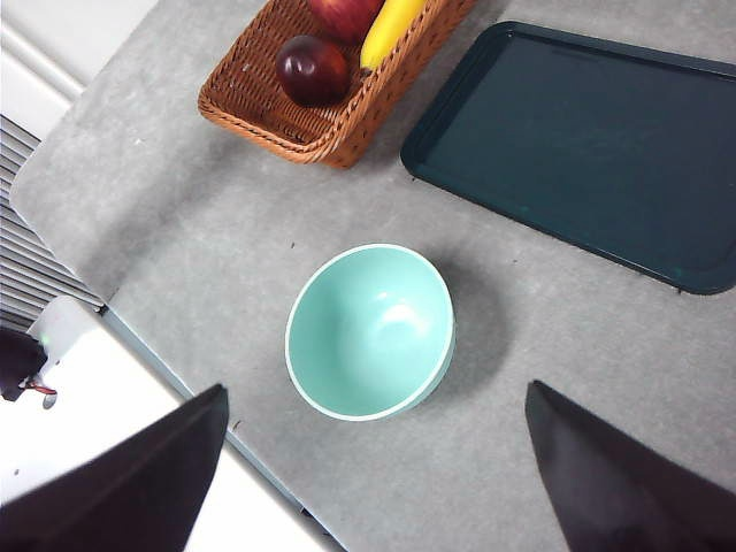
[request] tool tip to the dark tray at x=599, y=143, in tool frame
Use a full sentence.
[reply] In the end effector's own frame, reaching the dark tray takes a move of 16.1 cm right, 2.4 cm up and 28.2 cm forward.
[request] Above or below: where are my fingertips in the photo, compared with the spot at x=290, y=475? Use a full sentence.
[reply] In the photo, the fingertips are above the spot at x=290, y=475.
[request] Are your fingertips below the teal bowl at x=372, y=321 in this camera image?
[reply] Yes.
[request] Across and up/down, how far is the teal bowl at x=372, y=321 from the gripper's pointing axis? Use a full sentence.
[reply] The sideways and vertical offset from the gripper's axis to the teal bowl at x=372, y=321 is 0.4 cm left and 9.8 cm down.
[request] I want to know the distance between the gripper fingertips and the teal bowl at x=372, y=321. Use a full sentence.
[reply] The distance separating the teal bowl from the fingertips is 25.7 cm.
